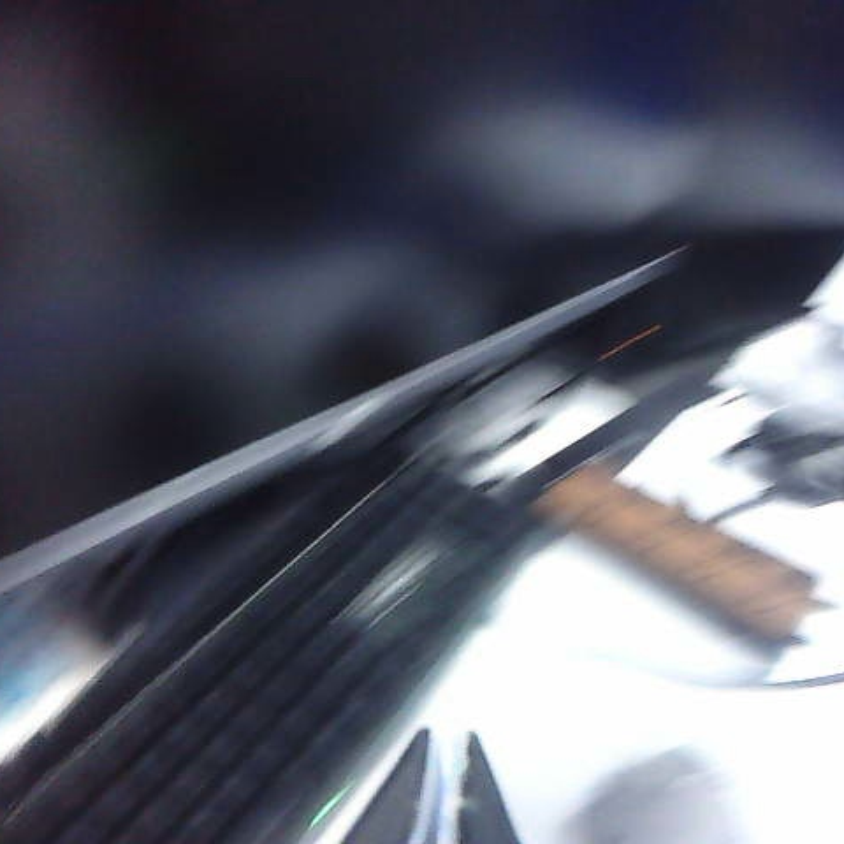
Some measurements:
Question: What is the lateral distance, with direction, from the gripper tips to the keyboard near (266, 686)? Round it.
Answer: Approximately 13 cm left.

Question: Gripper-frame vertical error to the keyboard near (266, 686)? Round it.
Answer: Shift 24 cm down.

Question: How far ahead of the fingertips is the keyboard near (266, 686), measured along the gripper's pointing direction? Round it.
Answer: About 23 cm along the axis.

